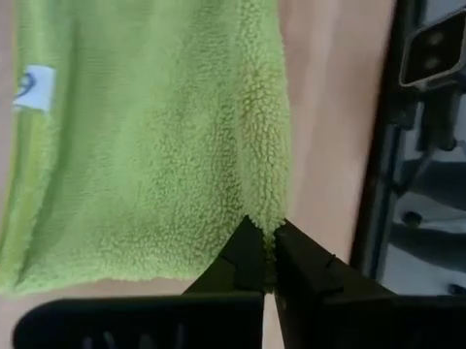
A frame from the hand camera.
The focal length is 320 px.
[request] From the image, estimate how long the small white tag at pixel (x=33, y=97) really is. Answer in meters.
[reply] 0.021 metres
[request] Depth of the green cloth at pixel (x=151, y=159) from the viewer in meters?
[reply] 0.158 metres
[request] Could you estimate how far the small white tag at pixel (x=33, y=97) is from the camera in meters?
[reply] 0.148 metres
